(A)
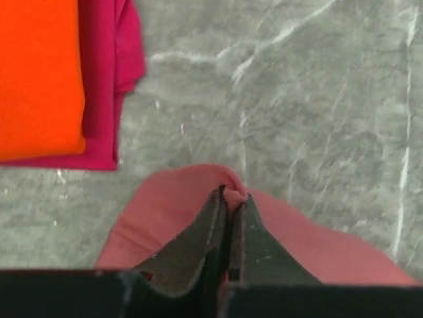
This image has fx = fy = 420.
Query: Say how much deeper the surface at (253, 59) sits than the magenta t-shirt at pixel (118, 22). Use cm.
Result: 3.9
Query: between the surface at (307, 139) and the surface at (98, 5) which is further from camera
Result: surface at (307, 139)
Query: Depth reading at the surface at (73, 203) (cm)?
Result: 24.8
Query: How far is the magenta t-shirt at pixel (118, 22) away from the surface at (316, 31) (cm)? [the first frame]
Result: 13.5
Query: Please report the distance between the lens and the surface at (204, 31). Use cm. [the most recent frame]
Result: 26.8
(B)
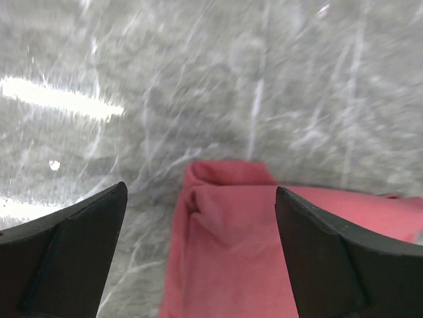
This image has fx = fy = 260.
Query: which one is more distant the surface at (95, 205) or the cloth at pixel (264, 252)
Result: cloth at pixel (264, 252)
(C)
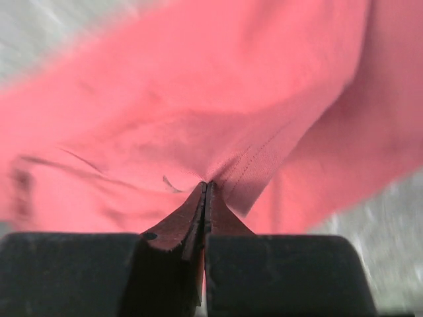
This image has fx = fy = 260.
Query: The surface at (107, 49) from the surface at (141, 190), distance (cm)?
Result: 16.8
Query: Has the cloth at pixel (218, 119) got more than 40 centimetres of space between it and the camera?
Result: No
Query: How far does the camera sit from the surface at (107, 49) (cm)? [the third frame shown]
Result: 29.8
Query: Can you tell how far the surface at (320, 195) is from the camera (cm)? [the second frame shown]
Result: 22.2
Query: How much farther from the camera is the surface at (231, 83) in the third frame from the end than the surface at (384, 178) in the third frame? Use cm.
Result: 5.9
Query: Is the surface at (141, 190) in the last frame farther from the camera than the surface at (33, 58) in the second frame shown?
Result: Yes
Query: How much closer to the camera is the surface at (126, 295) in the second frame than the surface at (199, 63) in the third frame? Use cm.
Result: 4.7
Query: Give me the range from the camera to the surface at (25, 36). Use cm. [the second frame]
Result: 16.7
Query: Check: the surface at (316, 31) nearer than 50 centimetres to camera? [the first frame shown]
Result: Yes
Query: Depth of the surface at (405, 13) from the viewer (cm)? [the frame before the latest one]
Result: 25.1
